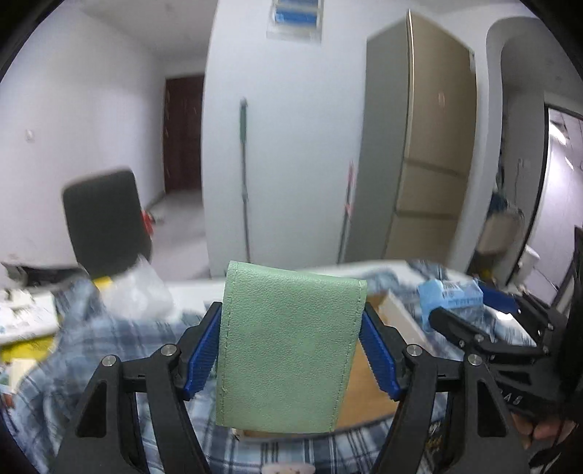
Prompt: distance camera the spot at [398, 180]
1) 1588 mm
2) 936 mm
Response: 2

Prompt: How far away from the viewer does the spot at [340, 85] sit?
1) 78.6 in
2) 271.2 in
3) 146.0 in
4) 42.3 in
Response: 4

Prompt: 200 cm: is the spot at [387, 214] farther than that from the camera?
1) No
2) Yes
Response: 1

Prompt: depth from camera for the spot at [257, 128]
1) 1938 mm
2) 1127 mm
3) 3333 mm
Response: 2

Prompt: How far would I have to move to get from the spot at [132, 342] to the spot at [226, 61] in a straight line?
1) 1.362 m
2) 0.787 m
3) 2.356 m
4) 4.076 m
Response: 1

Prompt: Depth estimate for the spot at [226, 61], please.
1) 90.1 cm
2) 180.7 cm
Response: 1

